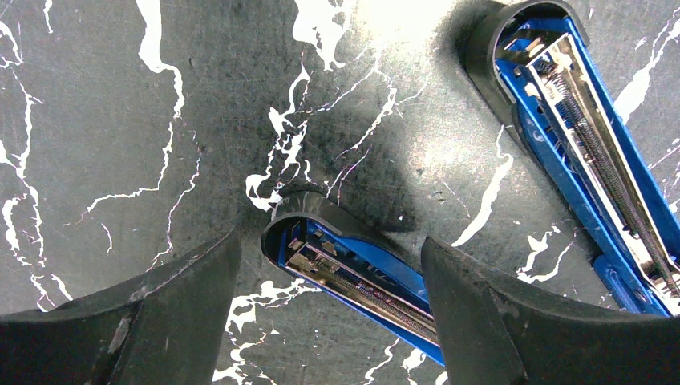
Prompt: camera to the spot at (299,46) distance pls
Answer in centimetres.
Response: Estimated at 11.9cm.

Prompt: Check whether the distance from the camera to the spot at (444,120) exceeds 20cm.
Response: no

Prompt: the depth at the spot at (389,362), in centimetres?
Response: The depth is 20.5cm.

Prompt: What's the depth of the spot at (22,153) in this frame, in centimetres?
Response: It's about 13.1cm away.

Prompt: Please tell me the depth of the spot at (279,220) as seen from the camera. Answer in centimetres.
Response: Looks like 13.8cm.

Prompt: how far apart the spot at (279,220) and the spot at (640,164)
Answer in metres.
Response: Close to 0.132m.

